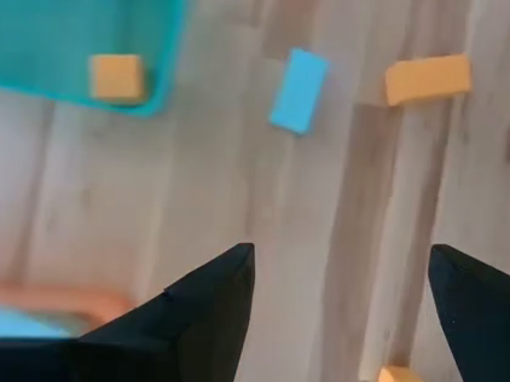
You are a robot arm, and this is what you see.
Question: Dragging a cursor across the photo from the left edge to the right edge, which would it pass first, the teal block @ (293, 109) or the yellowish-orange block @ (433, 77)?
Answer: The teal block.

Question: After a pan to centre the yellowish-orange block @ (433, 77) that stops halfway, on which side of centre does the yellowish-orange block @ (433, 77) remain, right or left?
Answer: Right.

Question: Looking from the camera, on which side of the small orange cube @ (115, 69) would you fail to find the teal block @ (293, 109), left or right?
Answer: Left.

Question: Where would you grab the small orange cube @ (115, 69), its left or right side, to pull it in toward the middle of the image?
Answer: Right.

